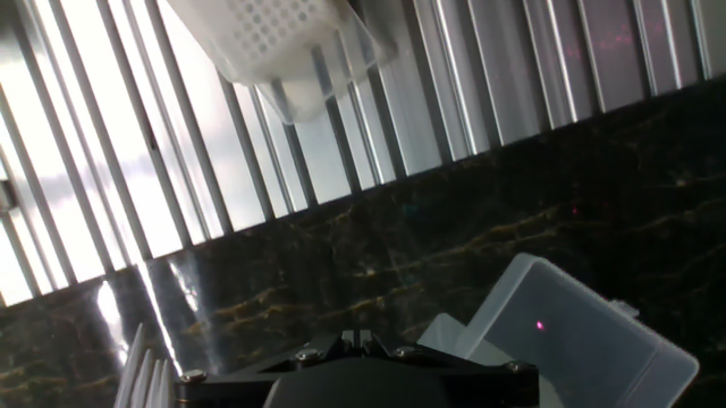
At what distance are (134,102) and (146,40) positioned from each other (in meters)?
0.053

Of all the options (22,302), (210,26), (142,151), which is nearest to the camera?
(210,26)

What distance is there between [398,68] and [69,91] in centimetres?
28.1

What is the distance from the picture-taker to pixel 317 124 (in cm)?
42.4

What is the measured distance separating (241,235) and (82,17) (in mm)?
222

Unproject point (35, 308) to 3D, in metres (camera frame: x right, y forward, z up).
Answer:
(-0.310, 0.483, -0.103)

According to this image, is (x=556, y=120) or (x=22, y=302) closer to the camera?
(x=556, y=120)

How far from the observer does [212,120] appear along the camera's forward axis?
1.418 feet

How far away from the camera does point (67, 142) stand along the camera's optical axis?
1.471 ft

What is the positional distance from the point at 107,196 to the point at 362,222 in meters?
0.227

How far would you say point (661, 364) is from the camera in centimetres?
32.8

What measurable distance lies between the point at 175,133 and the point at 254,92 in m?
0.078

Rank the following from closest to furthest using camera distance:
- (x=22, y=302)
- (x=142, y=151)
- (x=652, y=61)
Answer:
(x=652, y=61) < (x=142, y=151) < (x=22, y=302)

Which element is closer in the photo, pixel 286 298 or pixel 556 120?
pixel 556 120

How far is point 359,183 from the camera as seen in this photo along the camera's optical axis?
43.0cm

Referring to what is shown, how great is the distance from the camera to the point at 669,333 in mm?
431

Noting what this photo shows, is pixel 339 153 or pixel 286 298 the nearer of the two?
pixel 339 153

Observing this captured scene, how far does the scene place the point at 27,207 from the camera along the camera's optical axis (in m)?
0.464

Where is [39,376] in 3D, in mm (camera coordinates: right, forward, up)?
(-317, 496, -172)

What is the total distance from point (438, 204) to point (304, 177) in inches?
4.54

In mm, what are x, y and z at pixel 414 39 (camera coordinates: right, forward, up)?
(38, 404, 126)

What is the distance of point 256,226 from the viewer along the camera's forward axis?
446mm

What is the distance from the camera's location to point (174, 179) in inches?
17.55
